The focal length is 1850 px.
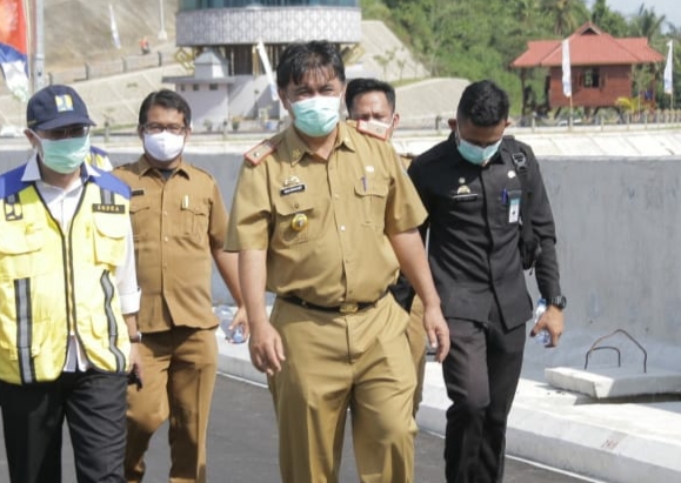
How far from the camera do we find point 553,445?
10.6m

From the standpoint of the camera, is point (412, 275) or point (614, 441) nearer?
point (412, 275)

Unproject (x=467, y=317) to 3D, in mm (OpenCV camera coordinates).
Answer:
(546, 329, 7984)

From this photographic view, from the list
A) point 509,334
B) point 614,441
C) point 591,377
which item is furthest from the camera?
point 591,377

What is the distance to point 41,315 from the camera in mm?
6756

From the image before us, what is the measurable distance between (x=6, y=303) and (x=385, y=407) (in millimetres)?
1532

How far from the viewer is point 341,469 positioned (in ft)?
33.8

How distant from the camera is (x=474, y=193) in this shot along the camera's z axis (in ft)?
26.6

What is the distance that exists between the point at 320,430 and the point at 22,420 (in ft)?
3.80

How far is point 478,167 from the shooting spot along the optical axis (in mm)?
8131

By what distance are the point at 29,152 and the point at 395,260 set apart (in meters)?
17.6

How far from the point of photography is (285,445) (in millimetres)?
7339

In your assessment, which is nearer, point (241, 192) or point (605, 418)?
point (241, 192)

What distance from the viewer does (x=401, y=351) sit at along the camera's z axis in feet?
24.0

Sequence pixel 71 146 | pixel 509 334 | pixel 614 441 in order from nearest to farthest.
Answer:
pixel 71 146 → pixel 509 334 → pixel 614 441

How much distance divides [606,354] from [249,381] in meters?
2.91

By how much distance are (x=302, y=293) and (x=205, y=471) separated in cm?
189

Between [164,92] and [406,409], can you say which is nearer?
[406,409]

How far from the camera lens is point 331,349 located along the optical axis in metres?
7.16

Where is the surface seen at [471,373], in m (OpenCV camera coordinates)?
(0.56, 0.56, 7.95)

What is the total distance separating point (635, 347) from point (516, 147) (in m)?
5.16

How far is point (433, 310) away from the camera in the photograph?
7.39m

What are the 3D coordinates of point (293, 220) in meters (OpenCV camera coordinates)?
(-0.18, -0.08, 7.18)
